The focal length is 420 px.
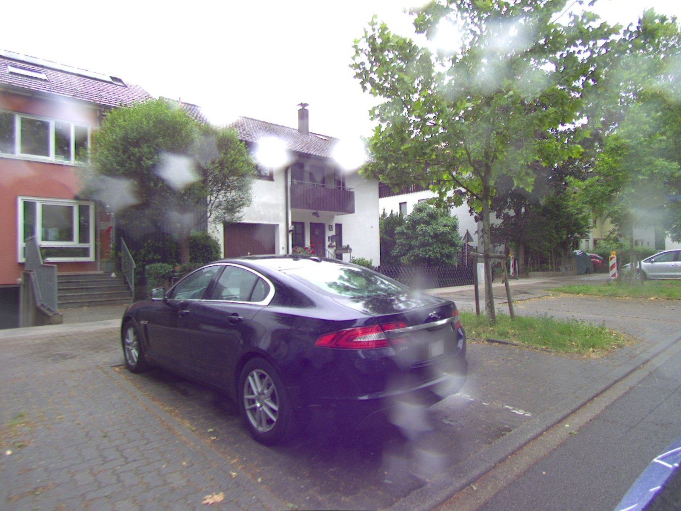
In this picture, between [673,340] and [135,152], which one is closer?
[673,340]

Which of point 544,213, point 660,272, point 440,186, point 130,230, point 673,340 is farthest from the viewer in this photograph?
point 544,213

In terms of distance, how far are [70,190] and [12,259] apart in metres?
2.80

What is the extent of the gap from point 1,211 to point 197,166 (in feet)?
23.4

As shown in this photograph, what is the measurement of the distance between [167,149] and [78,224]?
31.4 feet

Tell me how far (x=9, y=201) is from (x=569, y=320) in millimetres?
16156

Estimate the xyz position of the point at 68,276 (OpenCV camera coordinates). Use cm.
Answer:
(-792, 59, 1204)

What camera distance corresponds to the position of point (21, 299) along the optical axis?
525 inches

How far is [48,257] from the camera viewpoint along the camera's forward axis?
13830 millimetres

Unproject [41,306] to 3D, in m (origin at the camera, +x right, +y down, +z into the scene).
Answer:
(-7.11, 1.16, 9.84)

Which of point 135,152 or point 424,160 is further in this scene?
point 135,152

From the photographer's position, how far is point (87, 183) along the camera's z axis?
419 inches

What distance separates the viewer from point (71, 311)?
1103 centimetres

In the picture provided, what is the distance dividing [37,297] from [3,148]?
923 cm

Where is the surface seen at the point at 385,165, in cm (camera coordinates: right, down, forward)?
(89, -173, 848)

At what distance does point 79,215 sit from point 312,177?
10.3 m

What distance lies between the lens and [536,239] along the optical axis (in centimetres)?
2536

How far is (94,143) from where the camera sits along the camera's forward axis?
1016 centimetres

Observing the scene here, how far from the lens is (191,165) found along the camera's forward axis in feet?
37.8

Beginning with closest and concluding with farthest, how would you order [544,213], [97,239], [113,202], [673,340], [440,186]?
[673,340]
[440,186]
[113,202]
[97,239]
[544,213]

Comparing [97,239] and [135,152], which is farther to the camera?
[97,239]

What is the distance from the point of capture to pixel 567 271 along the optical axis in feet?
89.1

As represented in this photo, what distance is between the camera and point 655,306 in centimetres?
1153
